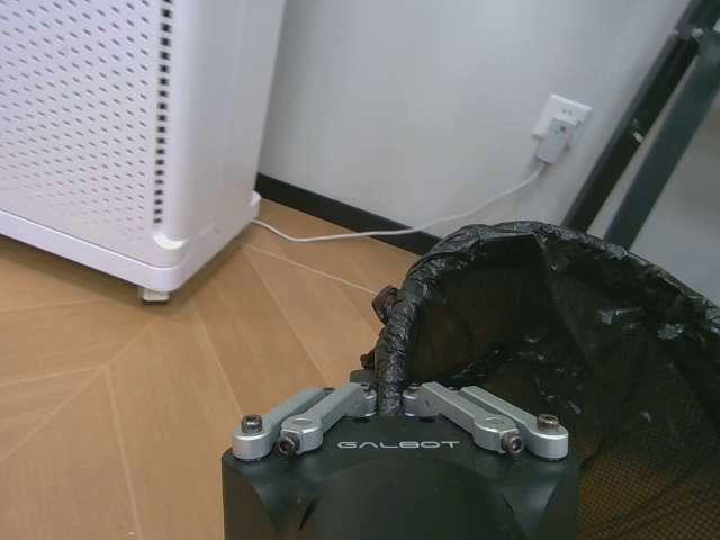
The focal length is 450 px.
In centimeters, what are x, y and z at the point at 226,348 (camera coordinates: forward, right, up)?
(68.2, -20.8, -10.9)

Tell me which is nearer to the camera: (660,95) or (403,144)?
(660,95)

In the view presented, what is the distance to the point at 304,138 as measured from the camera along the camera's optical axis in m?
1.032

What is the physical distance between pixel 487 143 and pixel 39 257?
2.858 ft

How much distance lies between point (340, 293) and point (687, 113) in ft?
2.039

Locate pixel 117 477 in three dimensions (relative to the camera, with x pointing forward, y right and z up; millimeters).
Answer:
(481, -267, -219)

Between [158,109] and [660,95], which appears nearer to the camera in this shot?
[158,109]

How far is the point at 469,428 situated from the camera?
0.523 ft

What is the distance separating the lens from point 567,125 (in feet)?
2.862

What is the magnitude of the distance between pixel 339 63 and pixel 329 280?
18.18 inches

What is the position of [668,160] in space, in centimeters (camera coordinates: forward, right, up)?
(63.4, 44.2, 16.9)

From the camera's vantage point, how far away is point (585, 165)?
0.921 meters

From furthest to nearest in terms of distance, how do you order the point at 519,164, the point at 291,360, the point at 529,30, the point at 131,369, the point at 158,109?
1. the point at 519,164
2. the point at 529,30
3. the point at 291,360
4. the point at 131,369
5. the point at 158,109

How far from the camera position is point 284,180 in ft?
3.588

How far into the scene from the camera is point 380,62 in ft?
3.007

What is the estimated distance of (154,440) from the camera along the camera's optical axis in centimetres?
52.7

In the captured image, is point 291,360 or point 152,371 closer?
point 152,371

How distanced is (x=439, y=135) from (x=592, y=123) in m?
0.303

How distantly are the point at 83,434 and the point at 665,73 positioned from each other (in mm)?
967

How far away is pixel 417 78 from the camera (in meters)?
0.914

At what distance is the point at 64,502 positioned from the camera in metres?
0.447

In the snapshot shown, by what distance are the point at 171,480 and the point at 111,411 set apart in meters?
0.125

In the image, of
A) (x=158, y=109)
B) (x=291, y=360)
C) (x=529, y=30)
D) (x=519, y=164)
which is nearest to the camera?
(x=158, y=109)
